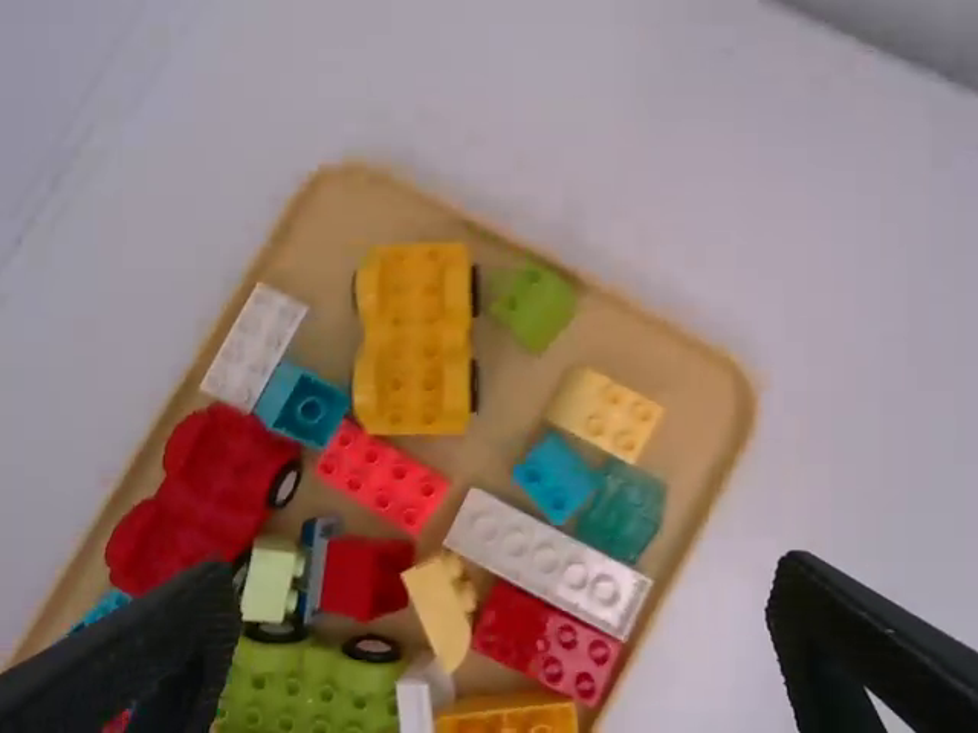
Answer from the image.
<question>Compute the distance from the fingertips to the long white brick at [549, 561]. (Unit: inches)</question>
<answer>roughly 8.1 inches</answer>
<question>Fingertips to the light orange brick at [607, 414], what's the distance in inches?</question>
<answer>Estimated at 8.1 inches.</answer>
<question>For alignment with the tray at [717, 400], is a left correction of the hand required? Write 1 for yes and 0 for no.</question>
<answer>0</answer>
<question>Quick check: fingertips to the tray, along the approach axis, how far in inches?</question>
<answer>About 7.9 inches along the axis.</answer>
<question>Figure out the distance from the fingertips to the green brick at [534, 303]. (Unit: inches)</question>
<answer>It measures 8.4 inches.</answer>
